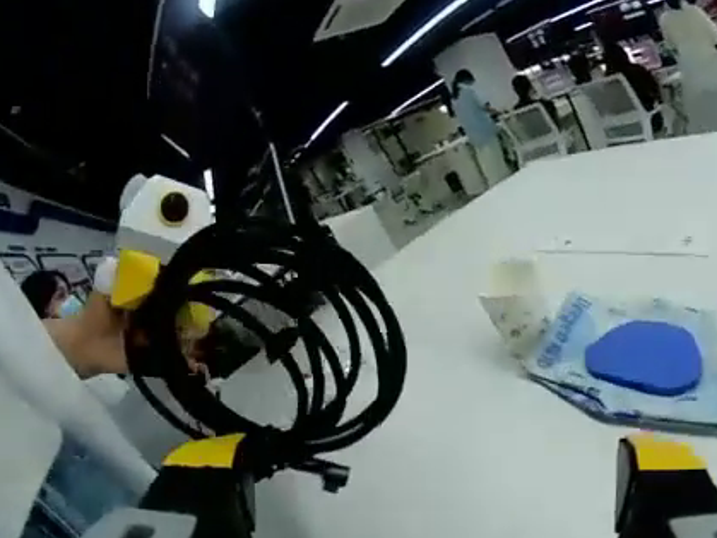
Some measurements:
Which is nearer to us in this shot, the surface at (312,173) or the surface at (404,525)? the surface at (404,525)
Which has more distance from the camera: the surface at (505,441) or the surface at (538,35)? the surface at (538,35)
Is it the surface at (284,204) or the surface at (509,364) that's farther from the camera? the surface at (284,204)
What distance separates the surface at (331,125) from the camera? 528.9 centimeters
How far off is the surface at (505,441) from the surface at (284,204)? 70.9 centimeters
